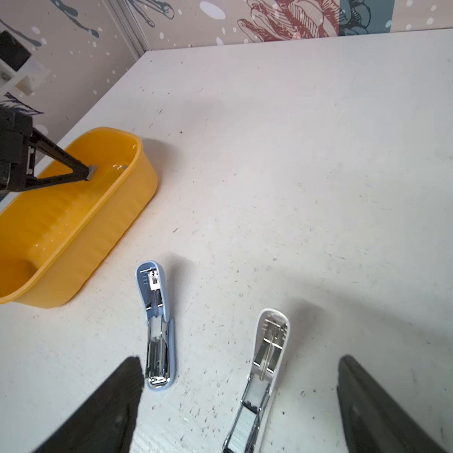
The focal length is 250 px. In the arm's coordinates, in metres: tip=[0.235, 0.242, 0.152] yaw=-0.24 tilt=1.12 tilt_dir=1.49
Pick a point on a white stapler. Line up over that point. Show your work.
White stapler: at (270, 353)
Going straight down, the gripper lands at: (293, 394)
Gap right in the picture: about -0.012 m
Gap up in the picture: about 0.026 m
Picture right, in the arm's axes = (cos(yaw), sin(yaw)) = (cos(-0.24), sin(-0.24)) = (0.971, -0.238)
Picture up, in the arm's axes = (-sin(yaw), cos(yaw)) = (0.238, 0.971)
Move = gap right * picture right + gap up * picture up = -0.012 * (0.971, -0.238) + 0.026 * (0.238, 0.971) = (-0.005, 0.028) m
Target = tip + move = (0.235, 0.242) + (-0.005, 0.028) = (0.230, 0.270) m
Length of the move = sqrt((-0.005)^2 + 0.028^2) = 0.028 m
Lined up before the move (within 0.02 m)? 0.028 >= 0.02, so no
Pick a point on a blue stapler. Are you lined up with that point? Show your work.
Blue stapler: at (156, 325)
Going straight down, the gripper lands at: (293, 394)
Gap right in the picture: about -0.125 m
Gap up in the picture: about 0.056 m
Picture right, in the arm's axes = (cos(yaw), sin(yaw)) = (cos(-0.24), sin(-0.24)) = (0.971, -0.238)
Picture up, in the arm's axes = (-sin(yaw), cos(yaw)) = (0.238, 0.971)
Move = gap right * picture right + gap up * picture up = -0.125 * (0.971, -0.238) + 0.056 * (0.238, 0.971) = (-0.108, 0.084) m
Target = tip + move = (0.235, 0.242) + (-0.108, 0.084) = (0.127, 0.326) m
Length of the move = sqrt((-0.108)^2 + 0.084^2) = 0.137 m
Lined up (within 0.02 m)? 0.137 >= 0.02, so no
